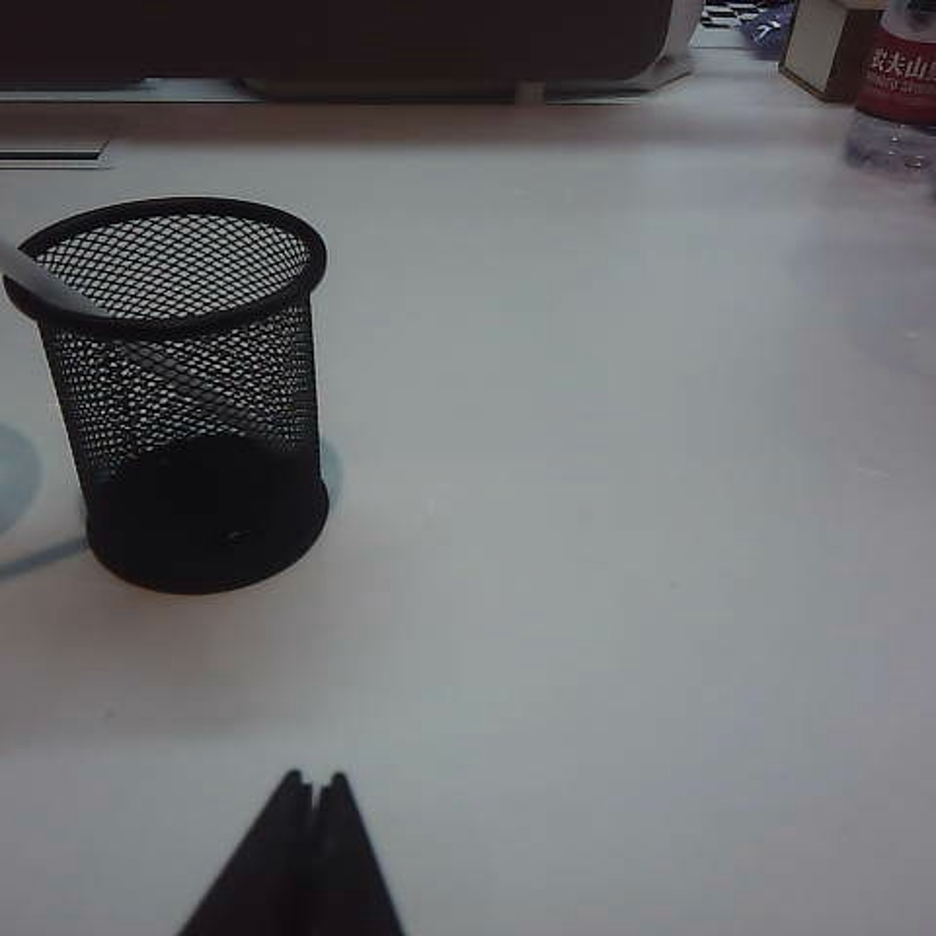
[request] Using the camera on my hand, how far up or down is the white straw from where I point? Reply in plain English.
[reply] 0.4 centimeters up in the wrist view.
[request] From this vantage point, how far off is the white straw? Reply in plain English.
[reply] Depth: 23.6 centimeters.
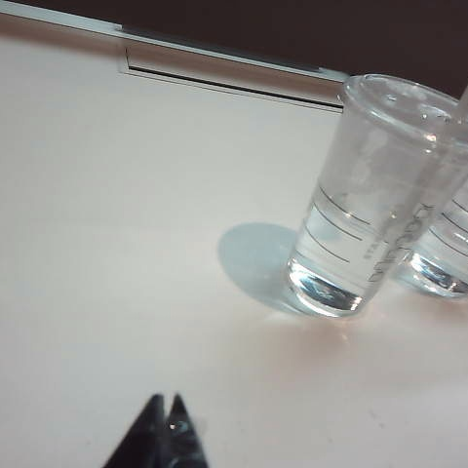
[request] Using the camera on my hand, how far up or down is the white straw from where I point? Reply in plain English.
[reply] 2.4 centimeters up in the wrist view.
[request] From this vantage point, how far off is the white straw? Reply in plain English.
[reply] Depth: 23.3 centimeters.
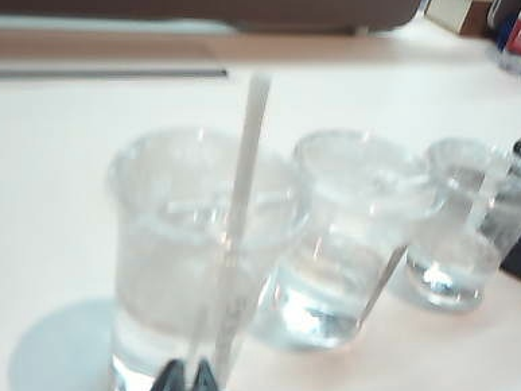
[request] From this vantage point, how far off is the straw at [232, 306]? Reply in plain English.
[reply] Depth: 28.4 centimeters.
